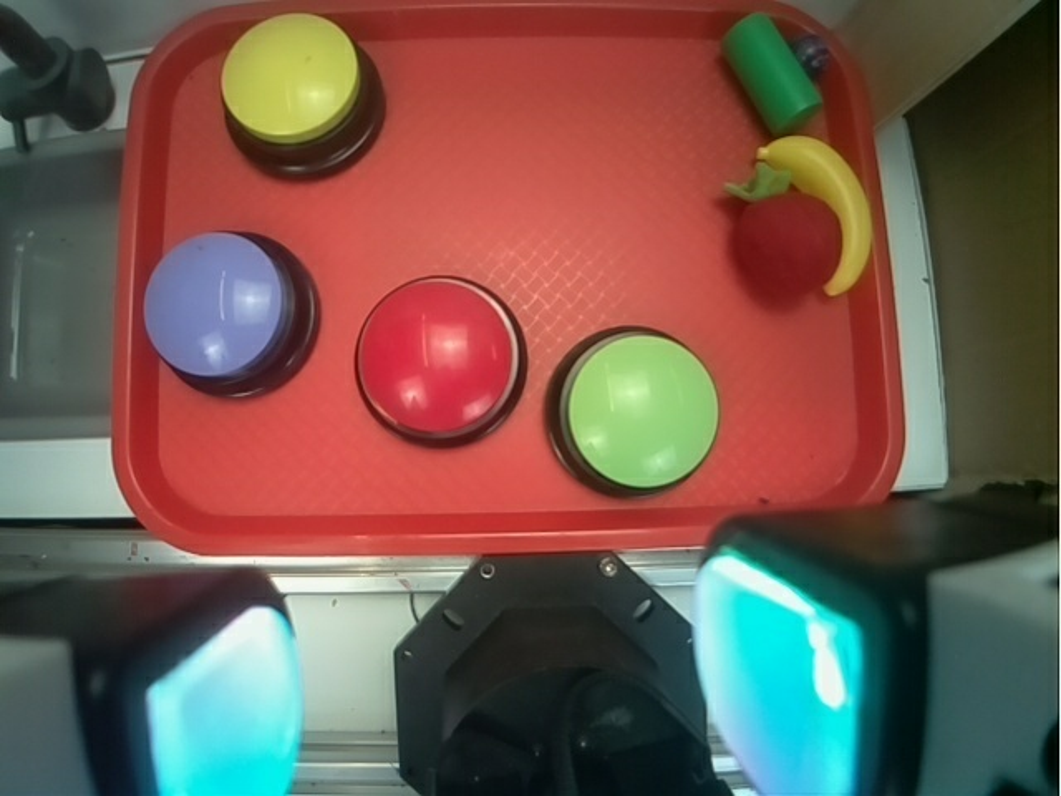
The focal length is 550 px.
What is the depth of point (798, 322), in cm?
29.3
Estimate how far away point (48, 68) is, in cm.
26.5
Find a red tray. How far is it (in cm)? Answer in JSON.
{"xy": [496, 184], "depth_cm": 29.4}
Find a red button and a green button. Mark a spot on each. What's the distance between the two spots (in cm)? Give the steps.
Red button: pixel (438, 355), depth ≈ 25.1 cm
Green button: pixel (637, 412), depth ≈ 25.3 cm
Difference in the image plane ≈ 9.5 cm
Depth difference = 25.3 − 25.1 = 0.2 cm
Total distance = √(difference in the image plane² + depth difference²) = √(9.5² + 0.2²) = 9.5 cm
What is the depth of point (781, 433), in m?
0.289
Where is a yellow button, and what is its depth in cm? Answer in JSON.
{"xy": [294, 75], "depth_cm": 25.8}
